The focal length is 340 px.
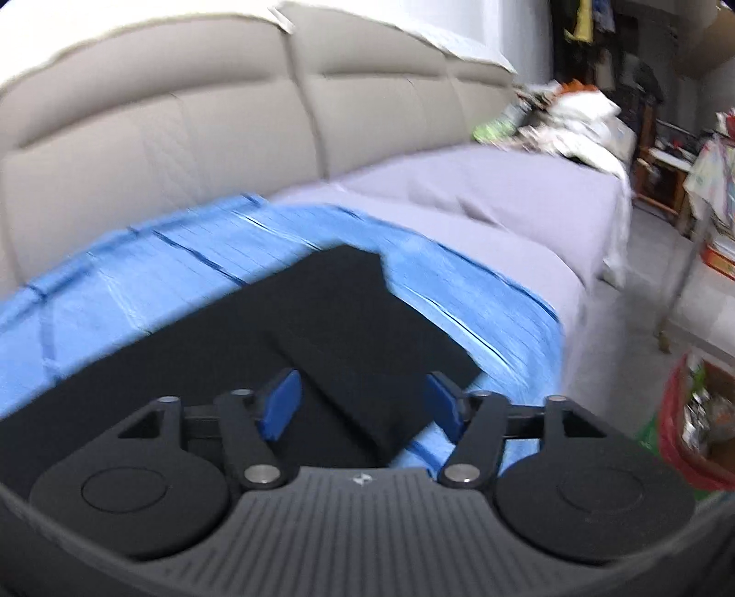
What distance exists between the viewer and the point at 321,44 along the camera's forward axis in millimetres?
654

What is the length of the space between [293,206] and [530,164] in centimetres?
56.6

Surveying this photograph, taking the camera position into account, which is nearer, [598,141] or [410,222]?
[410,222]

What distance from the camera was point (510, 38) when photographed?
1.430m

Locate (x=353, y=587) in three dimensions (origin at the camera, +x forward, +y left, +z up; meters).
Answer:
(0.032, 0.002, -0.038)

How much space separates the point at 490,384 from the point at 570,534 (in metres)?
0.202

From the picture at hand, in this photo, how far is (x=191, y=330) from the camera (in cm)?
26.3

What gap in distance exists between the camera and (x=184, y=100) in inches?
18.66

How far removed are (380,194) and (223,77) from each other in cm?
39.5

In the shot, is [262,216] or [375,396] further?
[262,216]

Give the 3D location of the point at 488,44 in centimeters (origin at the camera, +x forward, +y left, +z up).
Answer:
(130.1, -59.5, 125.5)

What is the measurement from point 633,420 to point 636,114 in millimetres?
2476

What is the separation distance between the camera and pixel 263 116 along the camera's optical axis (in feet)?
1.919

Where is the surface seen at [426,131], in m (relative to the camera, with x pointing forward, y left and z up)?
(0.886, -0.162, 0.465)

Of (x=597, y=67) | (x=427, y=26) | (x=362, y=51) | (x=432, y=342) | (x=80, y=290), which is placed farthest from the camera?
(x=597, y=67)

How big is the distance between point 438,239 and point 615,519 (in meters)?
0.394

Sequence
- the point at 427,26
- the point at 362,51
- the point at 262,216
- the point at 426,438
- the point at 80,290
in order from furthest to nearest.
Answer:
the point at 427,26
the point at 362,51
the point at 262,216
the point at 80,290
the point at 426,438

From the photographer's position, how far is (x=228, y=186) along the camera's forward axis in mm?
552

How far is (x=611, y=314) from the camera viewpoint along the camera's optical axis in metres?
0.852

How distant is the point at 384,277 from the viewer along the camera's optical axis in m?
0.333

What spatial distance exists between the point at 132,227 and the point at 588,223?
0.762 metres

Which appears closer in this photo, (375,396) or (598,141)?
(375,396)

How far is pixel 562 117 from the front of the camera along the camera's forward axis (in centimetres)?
100.7
